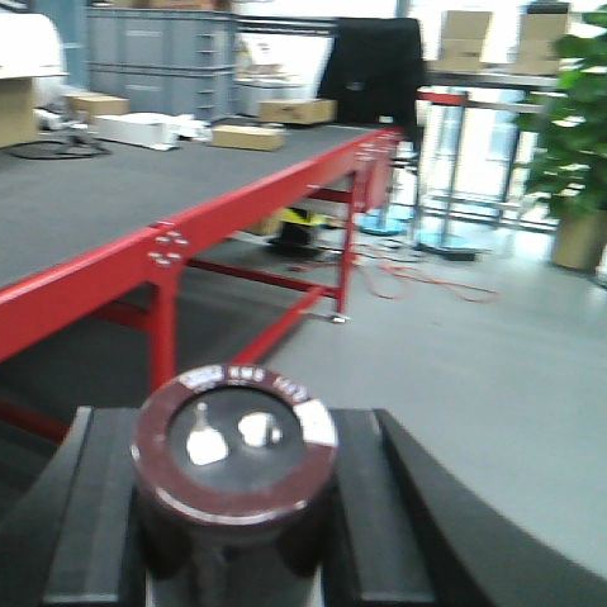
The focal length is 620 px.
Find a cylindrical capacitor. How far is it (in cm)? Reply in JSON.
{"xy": [233, 450], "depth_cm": 9.5}
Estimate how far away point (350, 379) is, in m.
2.55
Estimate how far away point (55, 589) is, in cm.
6.7
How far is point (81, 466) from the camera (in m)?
0.09
